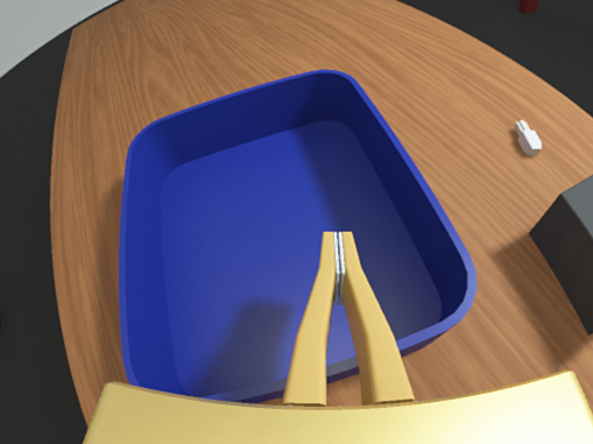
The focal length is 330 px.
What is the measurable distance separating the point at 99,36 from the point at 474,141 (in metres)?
0.76

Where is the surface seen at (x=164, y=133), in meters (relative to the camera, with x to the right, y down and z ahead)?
(-0.109, -0.072, 0.247)

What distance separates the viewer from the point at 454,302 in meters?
0.15

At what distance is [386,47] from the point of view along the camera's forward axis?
0.35 m

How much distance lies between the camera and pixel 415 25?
0.37m

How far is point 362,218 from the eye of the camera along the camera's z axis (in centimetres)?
22.6

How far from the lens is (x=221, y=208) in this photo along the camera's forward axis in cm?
24.9

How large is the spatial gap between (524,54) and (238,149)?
1.88 meters

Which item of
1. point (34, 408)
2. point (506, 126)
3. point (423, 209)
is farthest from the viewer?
point (34, 408)

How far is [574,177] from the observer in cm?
21.6

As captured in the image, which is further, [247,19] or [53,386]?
[53,386]

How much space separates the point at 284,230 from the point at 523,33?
221.1 cm

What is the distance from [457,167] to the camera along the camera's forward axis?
0.24 metres

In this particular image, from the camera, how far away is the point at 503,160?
0.24 metres

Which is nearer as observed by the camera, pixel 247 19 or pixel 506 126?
pixel 506 126

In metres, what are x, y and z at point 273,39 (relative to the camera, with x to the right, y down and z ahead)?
(-0.034, -0.244, 0.389)

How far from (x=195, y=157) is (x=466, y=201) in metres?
0.23
